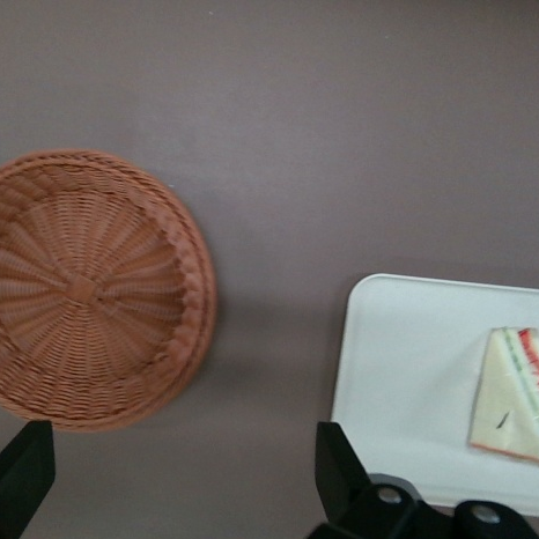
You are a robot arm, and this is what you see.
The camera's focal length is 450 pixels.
Prompt: Is the tray at 415,330 less than 20cm away from the gripper tips or not?
Response: No

Prompt: The reddish-brown wicker basket at 75,286 — how far ahead of the fingertips along the approach axis (cm)? Tell me briefly.
Response: 33.6cm.

Prompt: Would you say the reddish-brown wicker basket at 75,286 is left or right of the gripper? Tell me briefly.
Response: Confirmed: left.

